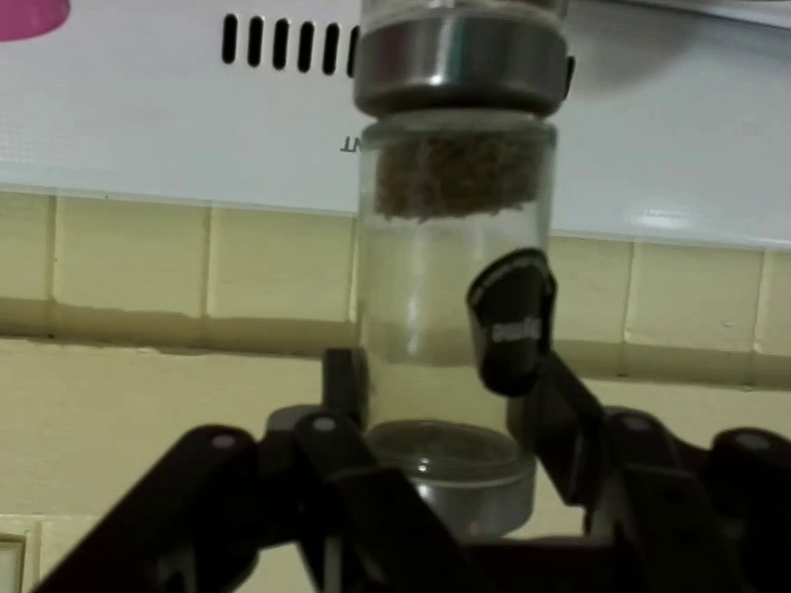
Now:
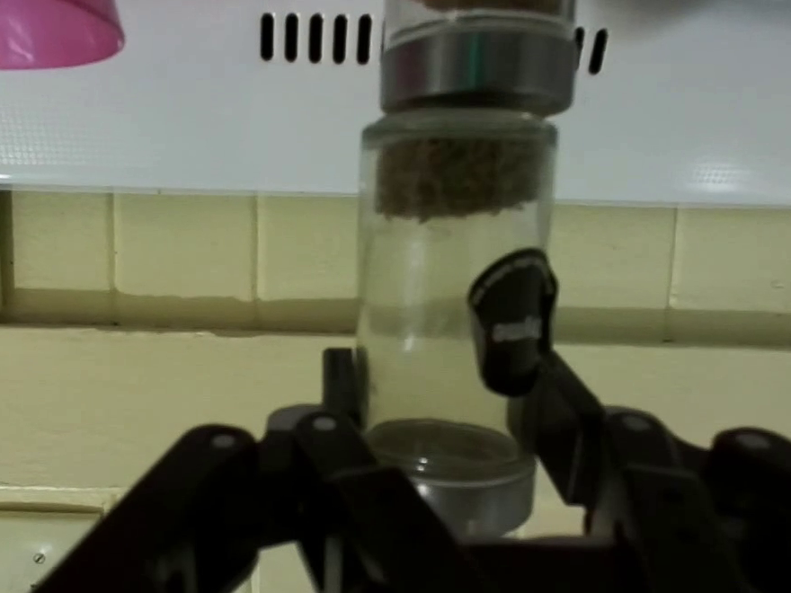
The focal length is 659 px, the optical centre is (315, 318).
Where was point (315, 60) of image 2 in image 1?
[280, 67]
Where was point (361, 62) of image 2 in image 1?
[329, 72]
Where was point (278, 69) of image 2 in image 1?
[241, 74]
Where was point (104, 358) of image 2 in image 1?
[36, 373]
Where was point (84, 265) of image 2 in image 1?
[20, 272]
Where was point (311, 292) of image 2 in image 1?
[263, 311]
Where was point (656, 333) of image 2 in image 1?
[611, 368]
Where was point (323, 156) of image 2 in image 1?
[282, 168]
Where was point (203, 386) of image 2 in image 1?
[143, 407]
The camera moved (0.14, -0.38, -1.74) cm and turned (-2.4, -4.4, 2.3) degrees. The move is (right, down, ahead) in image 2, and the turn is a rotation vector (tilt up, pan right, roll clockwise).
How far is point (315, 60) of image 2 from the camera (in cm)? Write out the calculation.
Match in image 1: (280, 67)
Lens distortion: small
With the camera's turn undone = (280, 67) rotated by (2.4, 4.4, -2.3) degrees = (320, 36)
Parallax in y = 36 - 60 = -24 px
Pixels from centre = 36 - 318 = -282 px
Depth = (focal length × move down - pixels from centre × move ahead) / parallax = (659 × (-0.38) - (-282) × (-1.74)) / (-24) = (-250.42 - 490.68) / (-24) = -741.1 / (-24) = 30.9 cm
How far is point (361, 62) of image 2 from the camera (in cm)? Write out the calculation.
Match in image 1: (329, 72)
Lens distortion: small
With the camera's turn undone = (329, 72) rotated by (2.4, 4.4, -2.3) degrees = (370, 38)
Parallax in y = 38 - 62 = -24 px
Pixels from centre = 38 - 318 = -280 px
Depth = (focal length × move down - pixels from centre × move ahead) / parallax = (659 × (-0.38) - (-280) × (-1.74)) / (-24) = (-250.42 - 487.2) / (-24) = -737.62 / (-24) = 30.7 cm
